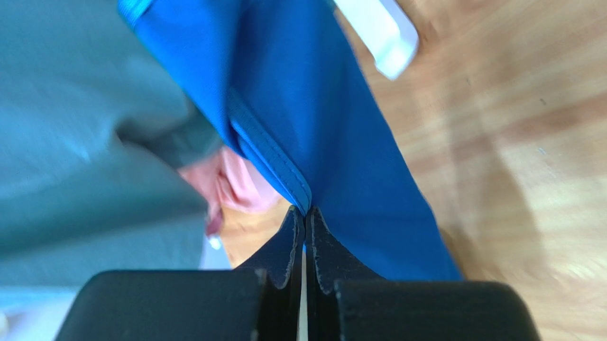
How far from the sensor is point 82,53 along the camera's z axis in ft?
0.88

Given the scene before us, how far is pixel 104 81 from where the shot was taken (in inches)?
10.85

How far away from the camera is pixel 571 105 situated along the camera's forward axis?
0.18 metres

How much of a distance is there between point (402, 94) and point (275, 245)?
20.5 cm

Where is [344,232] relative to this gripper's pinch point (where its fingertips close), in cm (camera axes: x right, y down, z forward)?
(1.9, 1.1, 0.5)

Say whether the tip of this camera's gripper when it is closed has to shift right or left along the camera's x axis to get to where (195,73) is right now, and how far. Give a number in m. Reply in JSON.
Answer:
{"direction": "left", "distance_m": 0.040}

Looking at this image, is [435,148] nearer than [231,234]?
Yes

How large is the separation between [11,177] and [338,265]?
283mm

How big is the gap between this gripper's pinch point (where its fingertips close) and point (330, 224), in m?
0.01

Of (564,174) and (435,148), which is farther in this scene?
(435,148)

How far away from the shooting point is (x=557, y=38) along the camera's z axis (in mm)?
176

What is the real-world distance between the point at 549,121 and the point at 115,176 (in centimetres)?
33.9

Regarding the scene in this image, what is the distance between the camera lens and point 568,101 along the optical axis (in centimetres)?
17.9

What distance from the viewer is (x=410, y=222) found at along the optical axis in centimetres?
17.6

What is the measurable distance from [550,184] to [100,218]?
351 mm

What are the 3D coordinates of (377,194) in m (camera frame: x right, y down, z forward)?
(0.036, 0.011, 0.161)

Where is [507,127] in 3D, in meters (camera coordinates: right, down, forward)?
(0.135, -0.031, 0.206)

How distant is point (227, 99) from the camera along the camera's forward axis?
116 mm

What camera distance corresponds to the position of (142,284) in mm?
32

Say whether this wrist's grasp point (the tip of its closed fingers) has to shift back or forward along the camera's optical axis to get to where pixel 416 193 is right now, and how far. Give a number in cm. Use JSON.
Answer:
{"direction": "forward", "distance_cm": 2.5}

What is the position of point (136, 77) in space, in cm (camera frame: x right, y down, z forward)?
(-16.7, -9.3, 29.7)

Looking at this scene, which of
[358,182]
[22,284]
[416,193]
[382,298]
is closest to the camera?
[382,298]

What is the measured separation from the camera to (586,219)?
18.7cm

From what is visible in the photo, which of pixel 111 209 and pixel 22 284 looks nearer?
pixel 22 284

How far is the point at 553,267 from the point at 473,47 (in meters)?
0.16

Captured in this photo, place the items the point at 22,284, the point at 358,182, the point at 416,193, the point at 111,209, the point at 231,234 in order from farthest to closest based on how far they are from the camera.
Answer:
1. the point at 231,234
2. the point at 111,209
3. the point at 22,284
4. the point at 416,193
5. the point at 358,182

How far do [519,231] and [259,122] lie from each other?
0.20 metres
